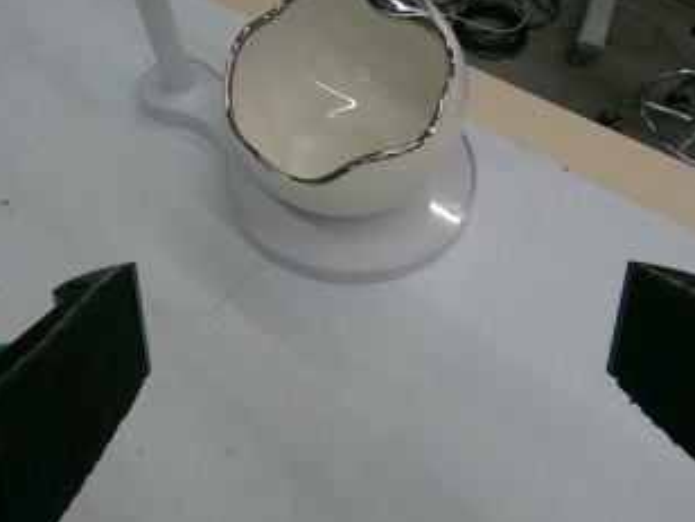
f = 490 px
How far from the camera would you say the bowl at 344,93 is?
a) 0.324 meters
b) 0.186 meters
a)
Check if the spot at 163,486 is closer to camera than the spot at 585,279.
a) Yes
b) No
a)
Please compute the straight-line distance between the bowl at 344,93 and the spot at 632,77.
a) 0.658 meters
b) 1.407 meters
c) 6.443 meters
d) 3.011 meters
b)
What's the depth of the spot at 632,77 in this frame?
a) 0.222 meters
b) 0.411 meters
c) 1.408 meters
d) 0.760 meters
c)
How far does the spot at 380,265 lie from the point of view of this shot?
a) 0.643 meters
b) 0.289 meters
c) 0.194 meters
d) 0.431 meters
b)
